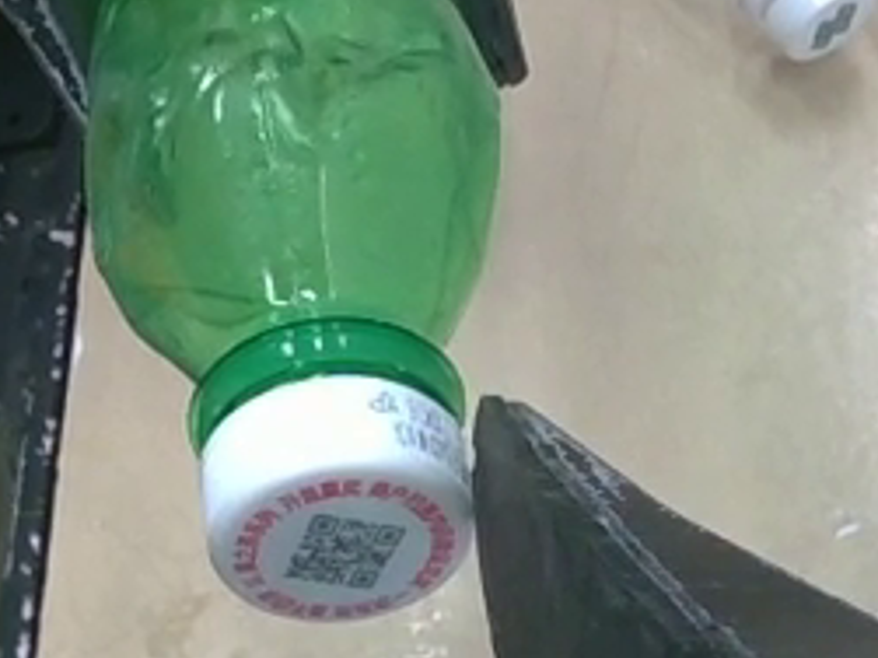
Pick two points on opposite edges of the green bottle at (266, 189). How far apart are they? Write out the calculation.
Real size ≈ 5.5 cm
Edges: (87, 184), (489, 197)
Size in the image = √((489 - 87)² + (197 - 184)²) = 402 px
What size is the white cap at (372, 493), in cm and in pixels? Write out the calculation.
Real size ≈ 2.7 cm
Edges: (208, 511), (465, 483)
Size in the image = √((465 - 208)² + (511 - 483)²) = 259 px
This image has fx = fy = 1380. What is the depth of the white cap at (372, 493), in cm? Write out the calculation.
Depth = focal length × real size / size in the image = 1380 × 2.7 / 259 = 14.4 cm
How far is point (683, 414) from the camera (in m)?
0.389
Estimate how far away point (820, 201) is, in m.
0.402
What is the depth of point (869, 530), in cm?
35.9
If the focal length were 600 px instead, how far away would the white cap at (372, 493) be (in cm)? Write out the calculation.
Depth = focal length × real size / size in the image = 600 × 2.7 / 259 = 6.3 cm
